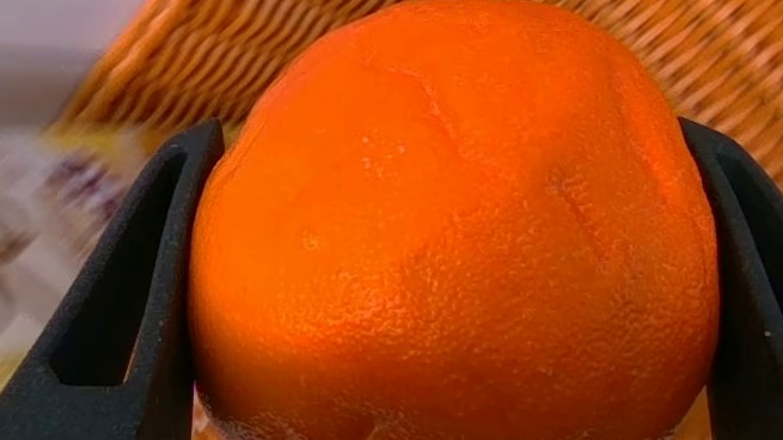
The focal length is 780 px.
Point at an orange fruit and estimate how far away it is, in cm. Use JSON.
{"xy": [456, 280], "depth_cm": 7.7}
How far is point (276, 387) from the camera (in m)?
0.083
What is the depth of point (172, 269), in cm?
9.3
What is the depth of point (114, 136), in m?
0.233
